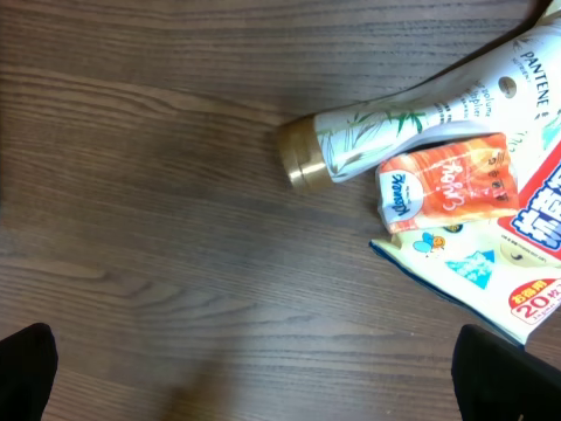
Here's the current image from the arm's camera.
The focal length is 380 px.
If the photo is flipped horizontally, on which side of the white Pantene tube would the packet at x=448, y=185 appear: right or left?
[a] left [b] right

b

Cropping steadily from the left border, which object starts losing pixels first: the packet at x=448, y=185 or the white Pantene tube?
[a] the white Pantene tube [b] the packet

b

